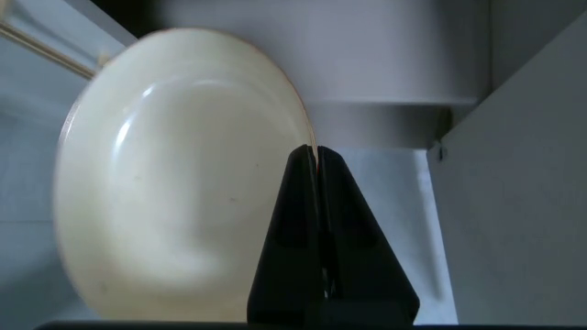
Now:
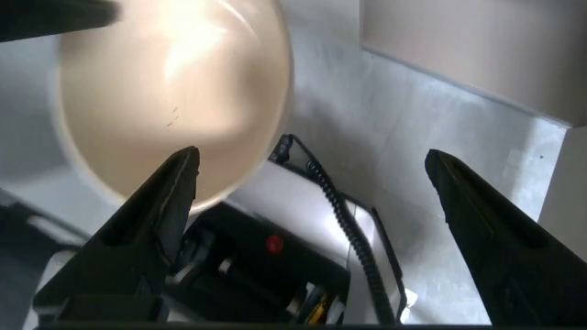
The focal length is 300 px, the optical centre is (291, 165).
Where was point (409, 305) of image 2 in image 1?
out of view
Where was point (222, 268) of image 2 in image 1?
out of view
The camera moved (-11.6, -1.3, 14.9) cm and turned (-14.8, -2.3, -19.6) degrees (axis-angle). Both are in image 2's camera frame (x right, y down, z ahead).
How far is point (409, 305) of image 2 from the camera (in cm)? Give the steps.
In image 1: out of view, so can't triangulate
Estimated depth ≈ 68.5 cm
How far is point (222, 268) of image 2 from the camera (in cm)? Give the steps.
In image 1: out of view, so can't triangulate
Estimated depth ≈ 53.9 cm
